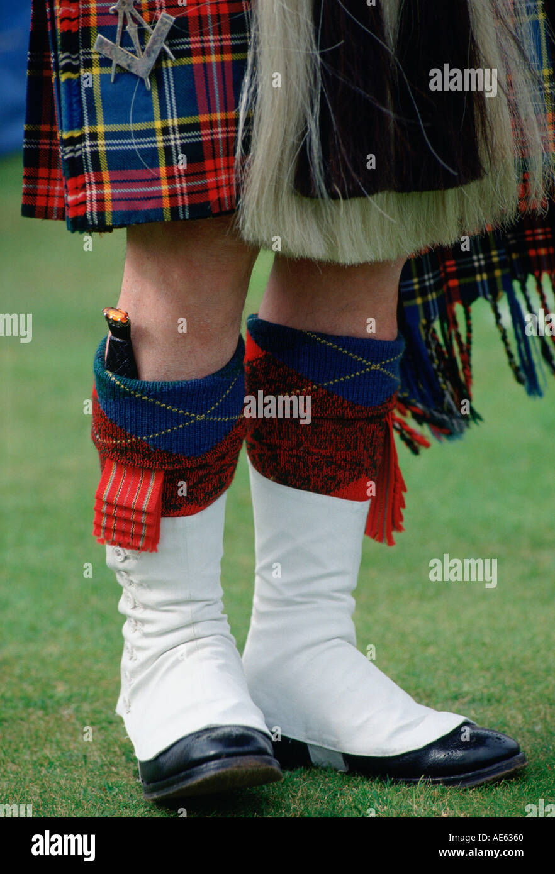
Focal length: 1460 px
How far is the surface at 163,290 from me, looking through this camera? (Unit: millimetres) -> Roughly 1393 mm from the viewpoint.
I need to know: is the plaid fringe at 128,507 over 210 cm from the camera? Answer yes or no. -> No.
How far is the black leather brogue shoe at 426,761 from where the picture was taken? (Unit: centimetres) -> Looks like 146.0 cm.
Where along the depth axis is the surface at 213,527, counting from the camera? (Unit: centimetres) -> About 146.8 cm from the camera.
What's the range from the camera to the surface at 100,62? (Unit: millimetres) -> It's about 1316 mm away.
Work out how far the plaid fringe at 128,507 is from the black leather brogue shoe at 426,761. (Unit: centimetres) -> Roughly 39.3 cm.
